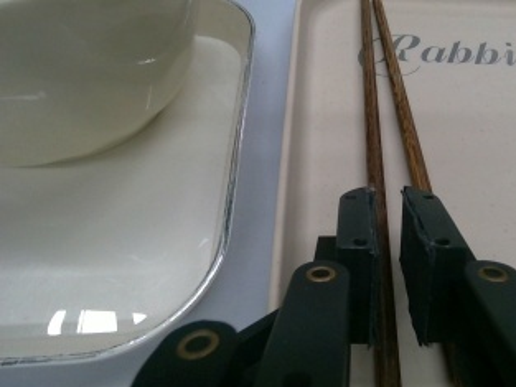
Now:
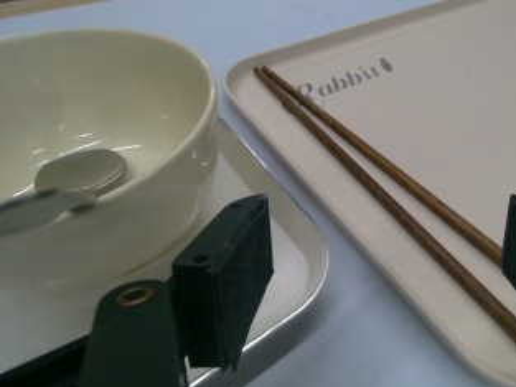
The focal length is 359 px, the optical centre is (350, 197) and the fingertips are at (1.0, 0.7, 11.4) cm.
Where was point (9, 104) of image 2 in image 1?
out of view
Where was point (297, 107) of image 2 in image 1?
[372, 62]
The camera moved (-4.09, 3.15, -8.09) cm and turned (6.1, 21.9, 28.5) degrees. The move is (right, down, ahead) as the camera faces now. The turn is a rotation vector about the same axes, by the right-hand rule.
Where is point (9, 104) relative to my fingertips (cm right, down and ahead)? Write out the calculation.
In image 1: out of view, so can't triangulate
Depth: about 15.6 cm
Right of the camera: about -15.0 cm
Down from the camera: about -4.1 cm
Offset = (right, down, depth) - fingertips = (-15.0, -4.1, 15.6) - (1.0, 0.7, 11.4) = (-16.0, -4.8, 4.2) cm
Between the fingers? no
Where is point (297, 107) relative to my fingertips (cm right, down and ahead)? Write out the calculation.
In image 1: (372, 62)
Lens distortion: small
Without the rotation = (372, 62) rotated by (-6.1, -21.9, -28.5) degrees = (175, 135)
Parallax in x = 175 - 297 = -122 px
Pixels from centre = 175 - 350 = -175 px
Depth = (focal length * move right - pixels from centre * move ahead) / parallax = (359 * (-4.09) - (-175) * (-8.09)) / (-122) = (-1468.31 - 1415.75) / (-122) = -2884.06 / (-122) = 23.6 cm
Right of the camera = (x - centre x) * depth / focal length = (297 - 350) * 23.6 / 359 = -3.5 cm
Down from the camera = (y - centre y) * depth / focal length = (107 - 197) * 23.6 / 359 = -5.9 cm
Offset = (right, down, depth) - fingertips = (-3.5, -5.9, 23.6) - (1.0, 0.7, 11.4) = (-4.5, -6.6, 12.2) cm
Between the fingers? no
